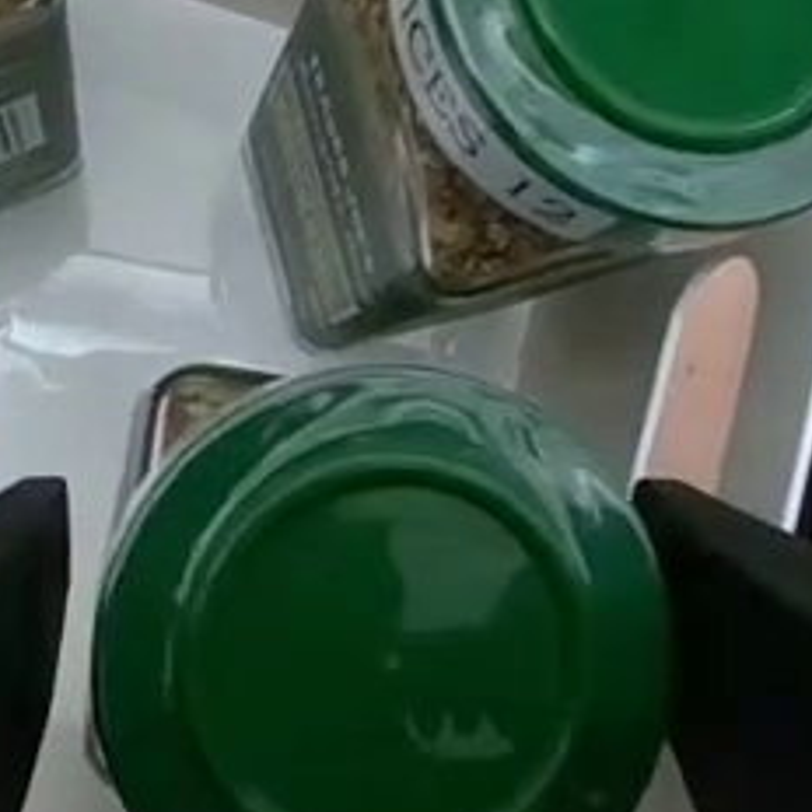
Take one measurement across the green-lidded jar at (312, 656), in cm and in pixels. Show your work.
Actual span: about 4.4 cm
Endpoints: (92, 656), (670, 656)
Apparent span = 670 - 92 = 578 px
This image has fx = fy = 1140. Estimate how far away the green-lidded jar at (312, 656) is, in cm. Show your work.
Depth = focal length * actual span / apparent span = 1140 * 4.4 / 578 = 8.7 cm
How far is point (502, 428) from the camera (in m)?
0.086
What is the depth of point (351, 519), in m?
0.083
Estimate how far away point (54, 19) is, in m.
0.117
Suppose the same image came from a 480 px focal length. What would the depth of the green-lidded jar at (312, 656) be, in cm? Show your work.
Depth = focal length * actual span / apparent span = 480 * 4.4 / 578 = 3.7 cm
